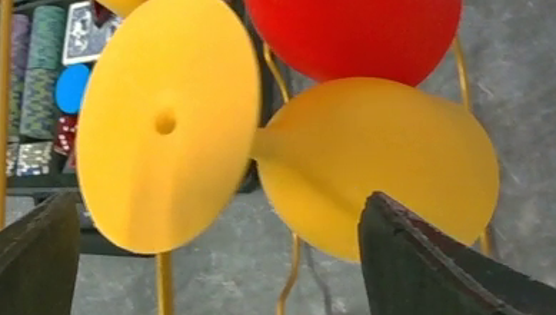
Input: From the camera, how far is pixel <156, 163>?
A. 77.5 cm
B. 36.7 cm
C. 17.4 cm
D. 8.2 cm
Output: C
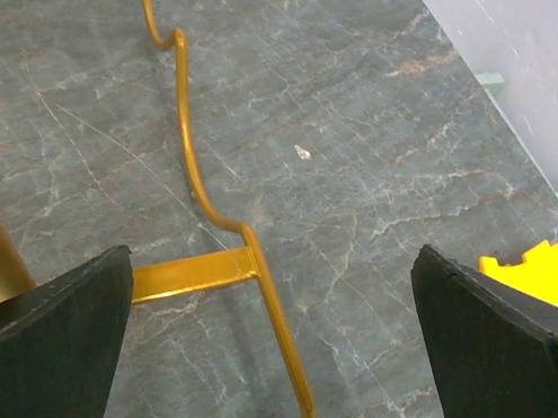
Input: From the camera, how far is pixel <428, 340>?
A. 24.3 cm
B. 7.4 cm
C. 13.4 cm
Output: C
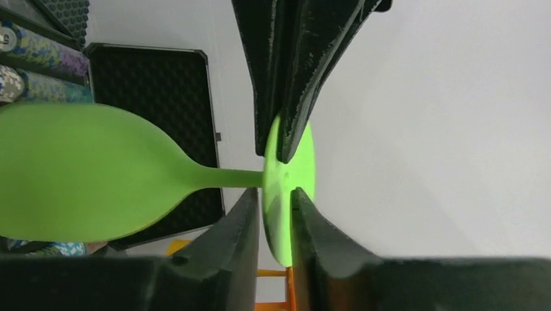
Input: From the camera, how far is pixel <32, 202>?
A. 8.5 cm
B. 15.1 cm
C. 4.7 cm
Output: B
